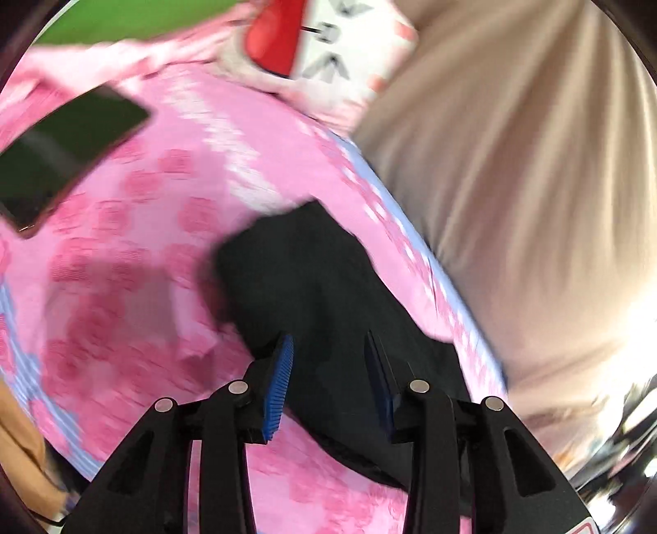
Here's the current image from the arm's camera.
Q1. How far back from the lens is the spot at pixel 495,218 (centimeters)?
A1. 49.2cm.

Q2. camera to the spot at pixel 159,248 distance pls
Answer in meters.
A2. 0.136m.

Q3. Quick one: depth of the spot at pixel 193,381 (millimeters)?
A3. 118mm.

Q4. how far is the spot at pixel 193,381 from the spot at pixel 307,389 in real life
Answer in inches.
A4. 3.1in.

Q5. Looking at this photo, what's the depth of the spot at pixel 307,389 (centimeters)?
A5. 16.5cm.

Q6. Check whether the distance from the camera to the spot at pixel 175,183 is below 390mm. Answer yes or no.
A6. Yes.

